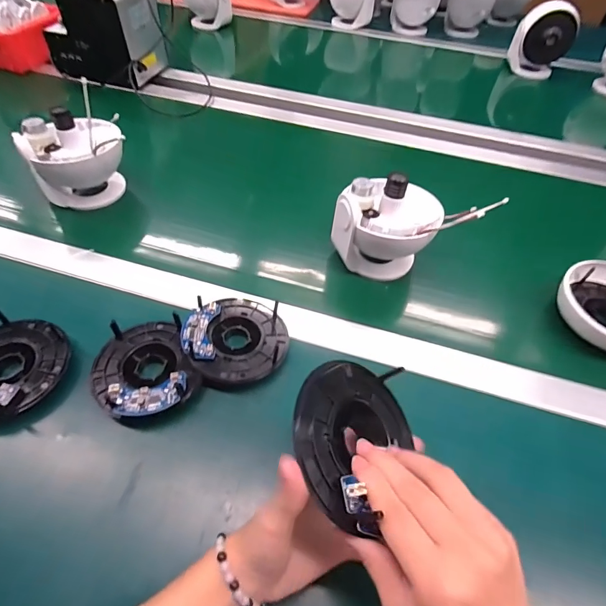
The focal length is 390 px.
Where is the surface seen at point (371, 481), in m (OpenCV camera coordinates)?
(0.038, 0.099, 0.217)

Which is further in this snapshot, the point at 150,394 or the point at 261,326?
the point at 261,326

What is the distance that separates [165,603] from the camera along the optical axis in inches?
9.18

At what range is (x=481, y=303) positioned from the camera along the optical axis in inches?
45.53

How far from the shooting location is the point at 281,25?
1138 millimetres

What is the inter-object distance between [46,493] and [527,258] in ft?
3.732

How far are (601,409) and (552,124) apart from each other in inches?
33.13

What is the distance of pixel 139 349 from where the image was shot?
376 mm

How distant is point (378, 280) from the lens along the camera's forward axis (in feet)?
1.605

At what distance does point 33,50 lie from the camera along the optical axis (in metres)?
0.763

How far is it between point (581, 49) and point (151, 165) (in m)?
0.985

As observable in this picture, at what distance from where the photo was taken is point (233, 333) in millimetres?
402

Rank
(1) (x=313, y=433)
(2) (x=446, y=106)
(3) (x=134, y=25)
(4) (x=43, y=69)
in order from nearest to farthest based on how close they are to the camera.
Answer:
(1) (x=313, y=433) < (3) (x=134, y=25) < (4) (x=43, y=69) < (2) (x=446, y=106)

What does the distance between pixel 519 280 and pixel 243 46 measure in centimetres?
103.9

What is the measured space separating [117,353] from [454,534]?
32.0 cm

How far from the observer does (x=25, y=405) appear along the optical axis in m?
0.341

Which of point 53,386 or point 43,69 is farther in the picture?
point 43,69

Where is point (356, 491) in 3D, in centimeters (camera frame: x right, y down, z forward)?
(2.9, 10.1, 21.1)

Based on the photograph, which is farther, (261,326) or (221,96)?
(221,96)

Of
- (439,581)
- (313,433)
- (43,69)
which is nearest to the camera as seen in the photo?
(439,581)

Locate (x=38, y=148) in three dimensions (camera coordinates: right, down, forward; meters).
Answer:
(-0.332, -0.194, 0.491)

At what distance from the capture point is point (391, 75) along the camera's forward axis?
116.9 cm

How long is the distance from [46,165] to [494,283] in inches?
42.83
